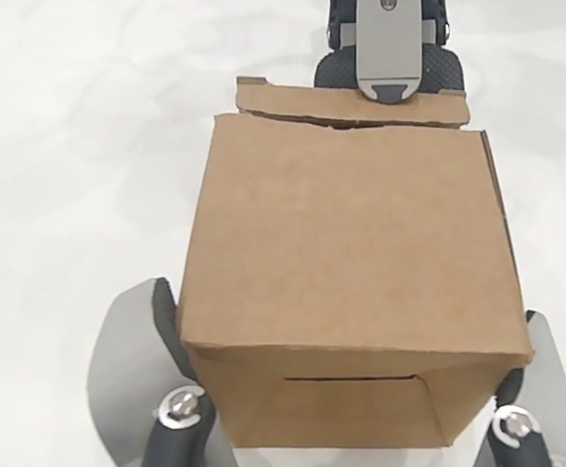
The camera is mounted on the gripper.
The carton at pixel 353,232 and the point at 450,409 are 0.057 m apart.
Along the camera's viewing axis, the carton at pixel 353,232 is 0.108 m out.
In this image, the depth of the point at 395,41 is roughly 0.143 m.
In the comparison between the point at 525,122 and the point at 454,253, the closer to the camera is the point at 454,253.
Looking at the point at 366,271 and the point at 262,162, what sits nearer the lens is the point at 366,271.
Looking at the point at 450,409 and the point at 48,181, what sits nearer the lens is the point at 450,409.
